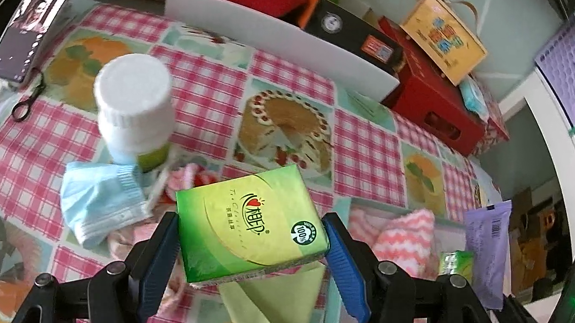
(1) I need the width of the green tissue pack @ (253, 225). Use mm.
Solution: 58 millimetres
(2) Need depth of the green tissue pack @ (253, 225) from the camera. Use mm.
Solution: 103 millimetres
